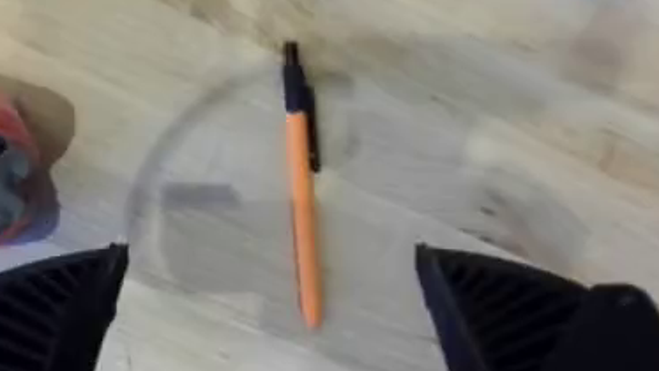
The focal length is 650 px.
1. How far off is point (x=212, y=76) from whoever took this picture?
Looks like 321 millimetres.
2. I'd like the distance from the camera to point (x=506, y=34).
That's 332 millimetres.
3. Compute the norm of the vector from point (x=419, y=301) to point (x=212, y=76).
approx 160 millimetres
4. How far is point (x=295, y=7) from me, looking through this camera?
It's roughly 320 millimetres from the lens.
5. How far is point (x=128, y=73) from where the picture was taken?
Looks like 317 millimetres.
